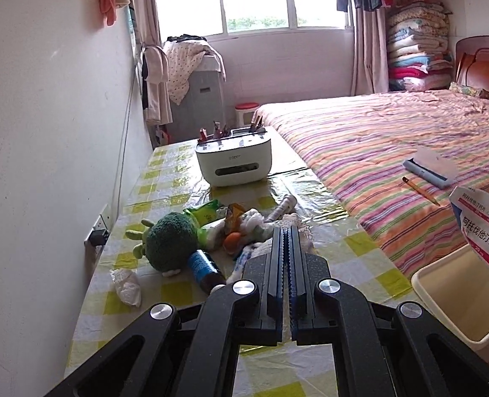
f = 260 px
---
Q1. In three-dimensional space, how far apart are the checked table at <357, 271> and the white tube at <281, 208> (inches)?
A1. About 8.2 inches.

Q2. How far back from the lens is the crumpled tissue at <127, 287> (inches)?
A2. It's roughly 15.6 inches from the lens.

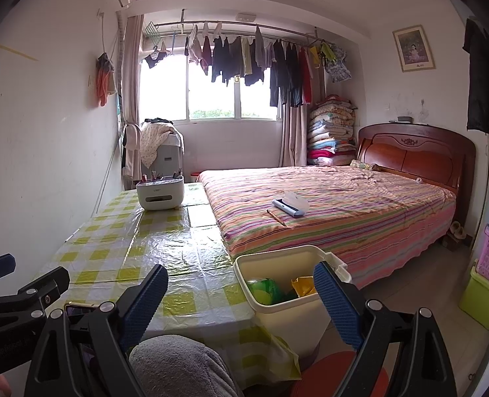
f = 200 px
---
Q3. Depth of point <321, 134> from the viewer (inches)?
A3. 106.2 inches.

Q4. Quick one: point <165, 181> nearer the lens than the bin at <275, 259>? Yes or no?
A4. no

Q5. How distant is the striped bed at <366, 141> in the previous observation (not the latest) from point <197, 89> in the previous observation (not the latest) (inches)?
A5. I'd say 65.7 inches.

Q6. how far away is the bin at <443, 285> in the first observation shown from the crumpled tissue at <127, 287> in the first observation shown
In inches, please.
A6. About 21.0 inches, straight-line.

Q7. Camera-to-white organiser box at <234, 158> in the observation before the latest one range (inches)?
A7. 25.7 inches or so.

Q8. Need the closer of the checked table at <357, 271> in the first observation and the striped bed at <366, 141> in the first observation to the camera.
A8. Going with the checked table.

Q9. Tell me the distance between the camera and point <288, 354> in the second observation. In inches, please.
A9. Estimated at 10.8 inches.

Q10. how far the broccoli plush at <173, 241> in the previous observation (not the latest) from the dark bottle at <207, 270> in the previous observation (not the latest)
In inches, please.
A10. About 3.0 inches.

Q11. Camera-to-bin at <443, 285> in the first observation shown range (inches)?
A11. It's 13.1 inches away.

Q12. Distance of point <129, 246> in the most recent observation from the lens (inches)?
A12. Maybe 19.5 inches.

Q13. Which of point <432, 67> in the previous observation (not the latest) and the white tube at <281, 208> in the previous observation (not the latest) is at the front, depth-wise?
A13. It's the white tube at <281, 208> in the previous observation (not the latest).

